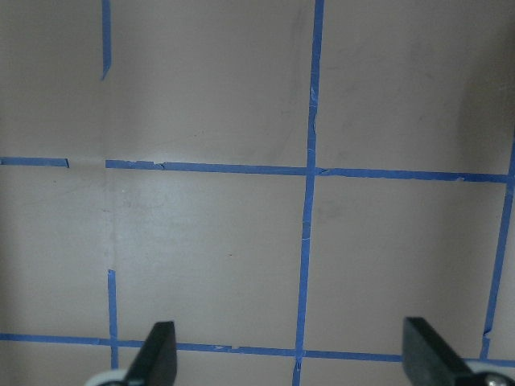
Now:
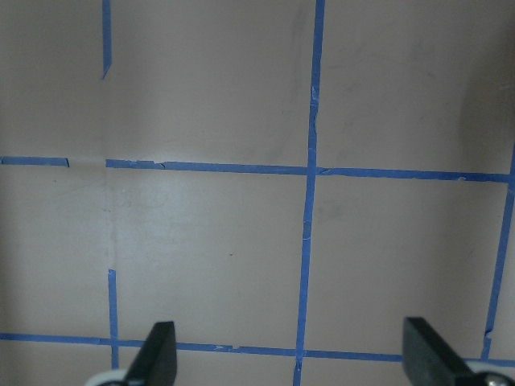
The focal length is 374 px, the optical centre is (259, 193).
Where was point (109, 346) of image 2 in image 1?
[108, 347]
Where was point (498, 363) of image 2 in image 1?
[497, 363]
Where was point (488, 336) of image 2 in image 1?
[487, 336]
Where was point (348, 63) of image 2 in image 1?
[347, 64]
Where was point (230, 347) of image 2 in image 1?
[229, 348]
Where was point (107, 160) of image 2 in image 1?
[107, 161]
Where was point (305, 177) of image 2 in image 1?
[304, 177]
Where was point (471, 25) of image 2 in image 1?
[470, 26]
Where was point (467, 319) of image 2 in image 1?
[466, 319]
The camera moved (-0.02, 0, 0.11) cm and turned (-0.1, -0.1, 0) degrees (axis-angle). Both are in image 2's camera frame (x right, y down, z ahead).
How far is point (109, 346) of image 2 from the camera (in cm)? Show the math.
Match in image 1: (108, 347)
Lens distortion: small
With the camera's turn undone = (108, 347) rotated by (0.1, 0.1, 0) degrees = (109, 346)
Disparity in x = 109 - 109 = 0 px, too small to triangulate
Depth: about 50.3 cm
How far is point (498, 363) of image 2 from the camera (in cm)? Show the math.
Match in image 1: (497, 363)
Lens distortion: small
With the camera's turn undone = (497, 363) rotated by (0.1, 0.1, 0) degrees = (498, 362)
Disparity in y = 362 - 363 = -1 px, too small to triangulate
Depth: about 48.4 cm
